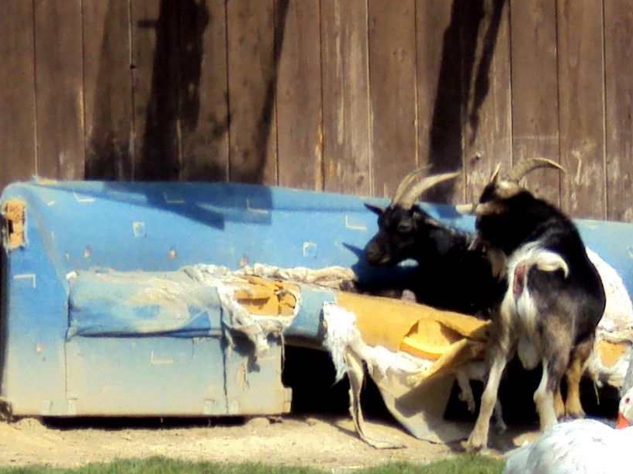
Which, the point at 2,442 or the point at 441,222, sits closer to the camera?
the point at 2,442

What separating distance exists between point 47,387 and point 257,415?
4.31ft

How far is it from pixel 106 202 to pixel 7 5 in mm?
1588

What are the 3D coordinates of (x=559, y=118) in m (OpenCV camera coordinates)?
(1.52, -0.74, 20.20)

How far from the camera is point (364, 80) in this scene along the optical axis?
66.1 ft

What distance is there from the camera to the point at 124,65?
19.9 meters

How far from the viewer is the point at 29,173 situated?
65.0ft

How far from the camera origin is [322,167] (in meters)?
20.3

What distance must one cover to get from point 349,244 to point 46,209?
2296 millimetres

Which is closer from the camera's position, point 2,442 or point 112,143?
point 2,442

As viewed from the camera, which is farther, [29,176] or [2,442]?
[29,176]

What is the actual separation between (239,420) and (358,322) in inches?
35.1

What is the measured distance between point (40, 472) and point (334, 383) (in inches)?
130

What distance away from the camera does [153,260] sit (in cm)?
1881

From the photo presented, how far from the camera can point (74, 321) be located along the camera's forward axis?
17.2 m

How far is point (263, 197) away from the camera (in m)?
19.7

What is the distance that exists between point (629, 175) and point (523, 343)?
2.97 meters

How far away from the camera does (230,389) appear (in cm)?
1773

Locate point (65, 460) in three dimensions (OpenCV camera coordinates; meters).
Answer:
(-1.25, 1.11, 16.08)

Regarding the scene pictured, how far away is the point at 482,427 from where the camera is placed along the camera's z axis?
17.3 meters

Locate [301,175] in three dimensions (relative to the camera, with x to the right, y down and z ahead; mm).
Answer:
(-94, -386, 20232)
